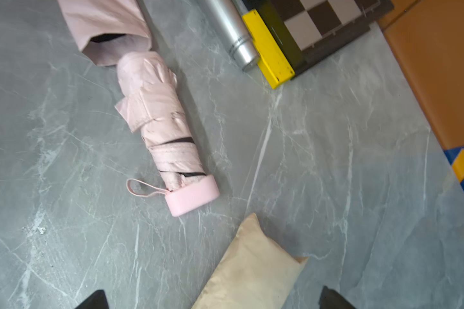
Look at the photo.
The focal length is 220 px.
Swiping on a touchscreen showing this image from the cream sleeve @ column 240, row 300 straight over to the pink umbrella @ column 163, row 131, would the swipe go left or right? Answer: left
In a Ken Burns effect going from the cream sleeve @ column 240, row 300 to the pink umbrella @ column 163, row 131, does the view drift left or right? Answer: left
